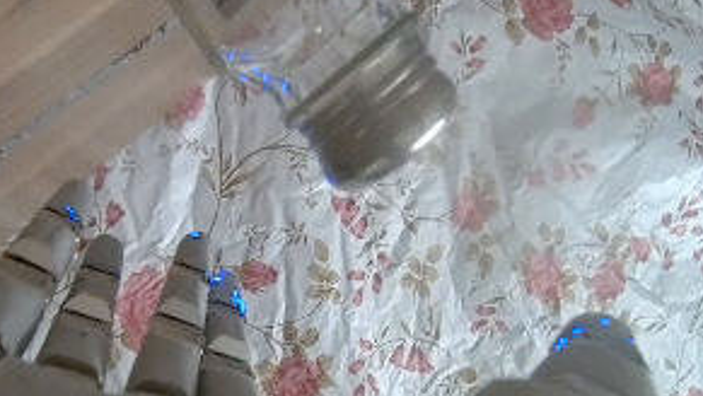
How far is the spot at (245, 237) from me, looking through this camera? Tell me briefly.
57.9 cm.
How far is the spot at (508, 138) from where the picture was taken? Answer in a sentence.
The camera is 71.1 cm from the spot at (508, 138).
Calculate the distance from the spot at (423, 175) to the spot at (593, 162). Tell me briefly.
About 21.9 cm.
